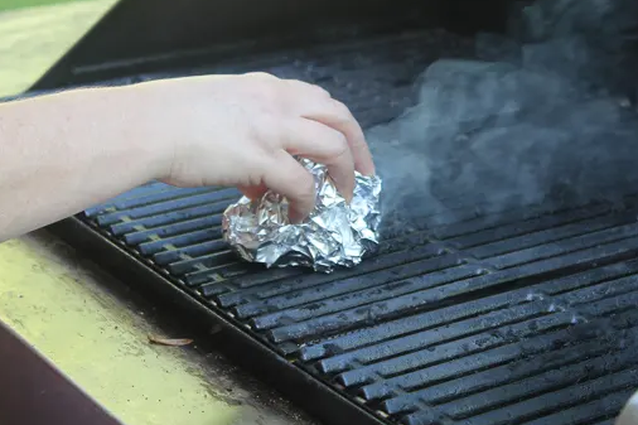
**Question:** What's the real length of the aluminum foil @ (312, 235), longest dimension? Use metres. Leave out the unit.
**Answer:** 0.095

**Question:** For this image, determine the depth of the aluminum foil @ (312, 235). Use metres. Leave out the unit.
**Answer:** 1.046

